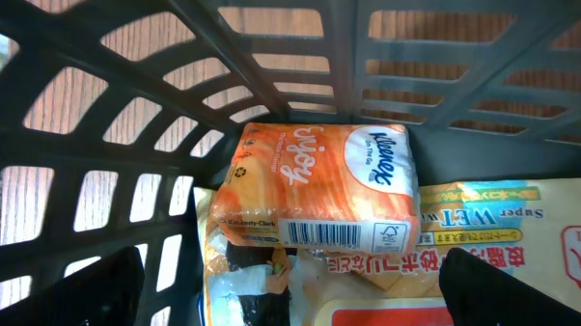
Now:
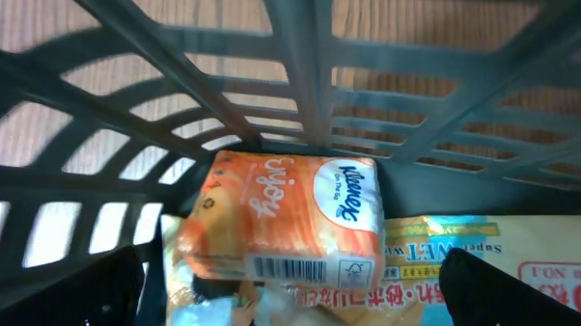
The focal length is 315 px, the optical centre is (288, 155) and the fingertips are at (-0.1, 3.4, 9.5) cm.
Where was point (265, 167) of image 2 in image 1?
[295, 136]
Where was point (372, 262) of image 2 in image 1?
[407, 225]
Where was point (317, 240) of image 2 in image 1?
[350, 204]
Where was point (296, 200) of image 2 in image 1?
[328, 166]
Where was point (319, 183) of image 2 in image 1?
[351, 149]
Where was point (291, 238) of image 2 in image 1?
[324, 203]
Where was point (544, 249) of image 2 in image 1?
out of view
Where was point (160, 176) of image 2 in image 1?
[192, 148]
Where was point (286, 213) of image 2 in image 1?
[318, 179]
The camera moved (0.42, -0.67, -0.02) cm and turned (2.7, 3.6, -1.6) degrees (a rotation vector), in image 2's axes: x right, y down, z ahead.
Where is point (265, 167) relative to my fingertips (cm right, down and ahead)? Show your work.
In image 1: (295, 136)
Lens distortion: small
Without the rotation = (295, 136) rotated by (-2.7, -3.6, 1.6) degrees = (276, 151)
Parallax in y = 151 - 167 = -16 px
Pixels from centre = 151 - 155 = -4 px
Depth = (focal length * move down - pixels from centre * move ahead) / parallax = (315 * (-0.67) - (-4) * (-0.02)) / (-16) = (-211.05 - 0.08) / (-16) = -211.13 / (-16) = 13.2 cm
Right of the camera = (x - centre x) * depth / focal length = (265 - 288) * 13.2 / 315 = -1.0 cm
Down from the camera = (y - centre y) * depth / focal length = (167 - 155) * 13.2 / 315 = 0.5 cm
From the fingertips = (right, down, depth) - fingertips = (-1.0, 0.5, 13.2) - (-0.1, 3.4, 9.5) = (-0.9, -2.9, 3.7) cm
Would the fingertips close on that exact spot? no
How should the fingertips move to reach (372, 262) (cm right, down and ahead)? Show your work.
In image 1: (407, 225)
Lens distortion: small
Without the rotation = (407, 225) rotated by (-2.7, -3.6, 1.6) degrees = (384, 242)
Parallax in y = 242 - 262 = -20 px
Pixels from centre = 242 - 155 = 87 px
Depth = (focal length * move down - pixels from centre * move ahead) / parallax = (315 * (-0.67) - 87 * (-0.02)) / (-20) = (-211.05 - (-1.74)) / (-20) = -209.31 / (-20) = 10.5 cm
Right of the camera = (x - centre x) * depth / focal length = (372 - 288) * 10.5 / 315 = 2.8 cm
Down from the camera = (y - centre y) * depth / focal length = (262 - 155) * 10.5 / 315 = 3.6 cm
From the fingertips = (right, down, depth) - fingertips = (2.8, 3.6, 10.5) - (-0.1, 3.4, 9.5) = (2.9, 0.2, 1.0) cm
Would the fingertips close on that exact spot? maybe
